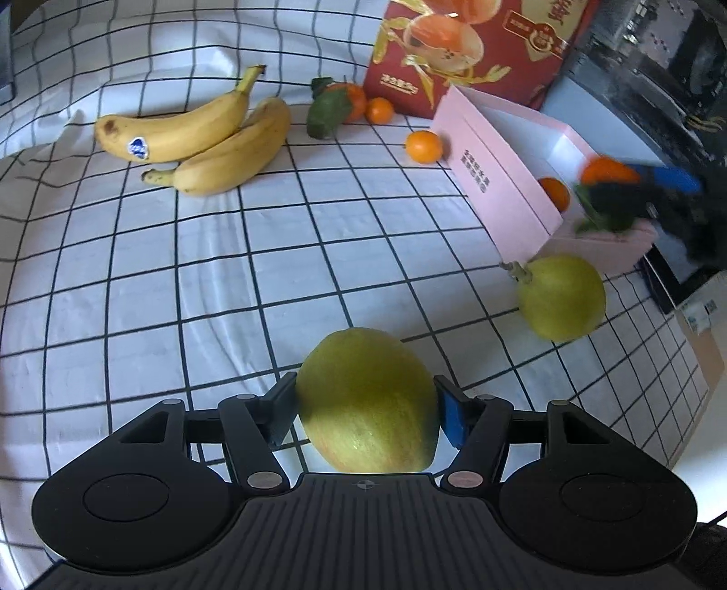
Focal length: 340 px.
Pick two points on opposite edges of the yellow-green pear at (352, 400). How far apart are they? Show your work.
Real span ≈ 5.0 cm
Endpoints: (299, 403), (436, 397)
Apparent span = √((436 - 299)² + (403 - 397)²) = 137 px
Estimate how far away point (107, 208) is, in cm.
19.2
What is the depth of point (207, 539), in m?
0.042
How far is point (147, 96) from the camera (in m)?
0.228
